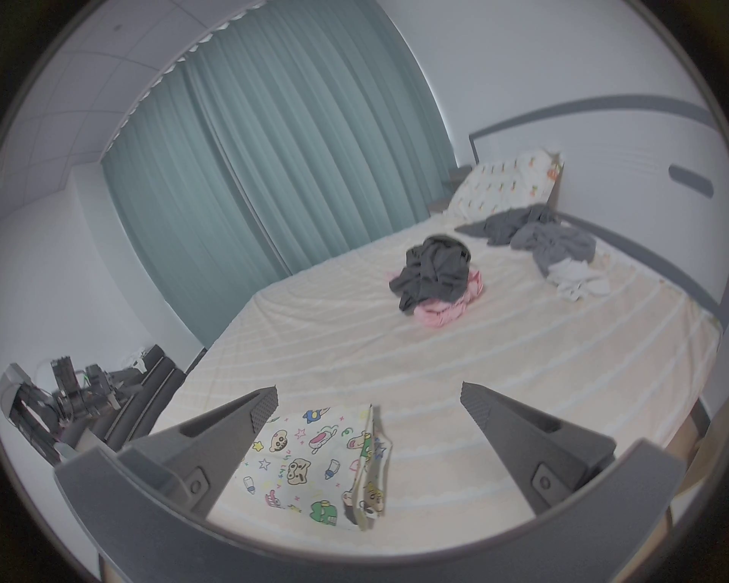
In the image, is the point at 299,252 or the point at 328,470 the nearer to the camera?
the point at 328,470

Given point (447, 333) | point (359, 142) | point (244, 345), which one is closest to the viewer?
point (447, 333)

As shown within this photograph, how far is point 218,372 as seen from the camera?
71.0 cm

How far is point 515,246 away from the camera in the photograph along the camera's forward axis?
0.562 meters

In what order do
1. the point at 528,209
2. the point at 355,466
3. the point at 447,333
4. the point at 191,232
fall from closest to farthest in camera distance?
the point at 355,466
the point at 447,333
the point at 528,209
the point at 191,232

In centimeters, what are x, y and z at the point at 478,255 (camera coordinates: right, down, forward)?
(41.2, -13.3, 63.9)

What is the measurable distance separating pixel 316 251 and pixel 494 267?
4.567ft

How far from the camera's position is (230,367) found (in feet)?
2.328

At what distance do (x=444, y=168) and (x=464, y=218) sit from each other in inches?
32.00

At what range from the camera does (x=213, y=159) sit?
1.176m

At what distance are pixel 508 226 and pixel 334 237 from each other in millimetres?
1280

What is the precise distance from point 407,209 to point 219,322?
2331 millimetres

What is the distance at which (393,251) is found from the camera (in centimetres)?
103.4

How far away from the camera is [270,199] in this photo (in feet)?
4.592

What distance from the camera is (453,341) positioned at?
0.408m

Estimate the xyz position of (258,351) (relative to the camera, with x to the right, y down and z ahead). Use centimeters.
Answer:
(-43.5, 24.3, 73.4)

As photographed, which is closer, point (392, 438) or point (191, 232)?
point (392, 438)

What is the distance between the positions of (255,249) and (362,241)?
950mm

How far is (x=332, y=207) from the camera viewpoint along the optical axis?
4.856ft

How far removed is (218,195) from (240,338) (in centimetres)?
129.0

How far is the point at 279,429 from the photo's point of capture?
1.113 feet

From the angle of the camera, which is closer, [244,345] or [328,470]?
[328,470]

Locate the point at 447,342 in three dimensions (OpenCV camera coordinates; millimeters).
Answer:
(188, 114, 414)
